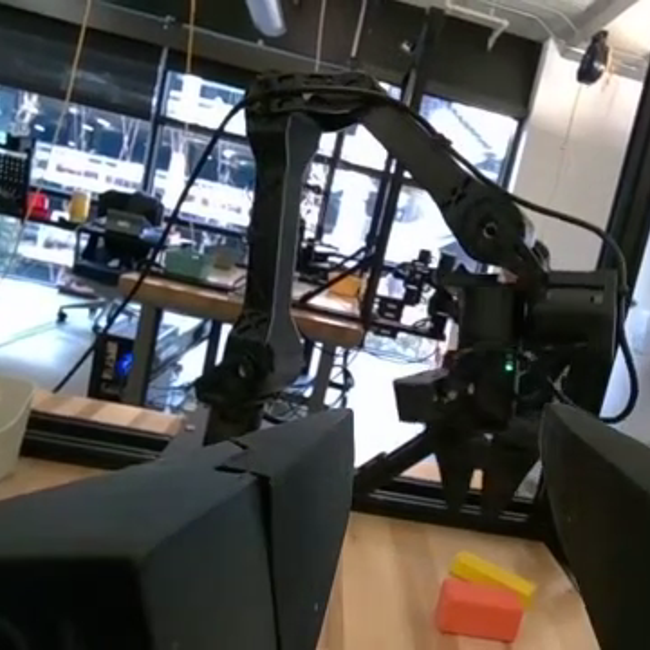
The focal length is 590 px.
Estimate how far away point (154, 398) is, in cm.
210.6
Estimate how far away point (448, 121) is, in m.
4.18
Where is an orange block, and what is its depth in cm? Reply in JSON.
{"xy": [481, 607], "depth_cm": 46.3}
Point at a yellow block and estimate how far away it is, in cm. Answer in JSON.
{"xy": [468, 560], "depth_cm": 54.9}
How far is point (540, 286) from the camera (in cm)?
47.7
